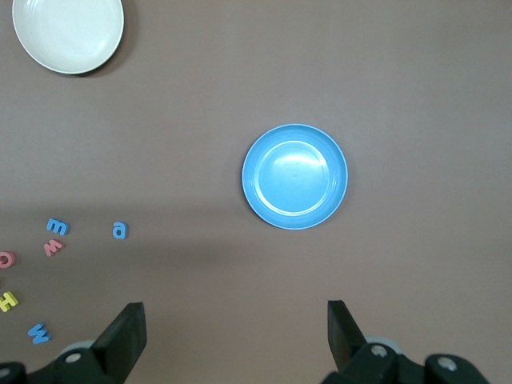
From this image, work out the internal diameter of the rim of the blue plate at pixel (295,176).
0.185m.
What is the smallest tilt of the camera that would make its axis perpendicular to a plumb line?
86°.
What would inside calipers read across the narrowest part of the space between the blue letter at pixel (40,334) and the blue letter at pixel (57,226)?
0.193m.
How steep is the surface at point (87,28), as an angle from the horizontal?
1°.
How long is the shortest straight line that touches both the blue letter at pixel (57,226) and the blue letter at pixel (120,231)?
0.089m.
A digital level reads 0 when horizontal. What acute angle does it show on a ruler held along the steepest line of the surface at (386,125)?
0°.
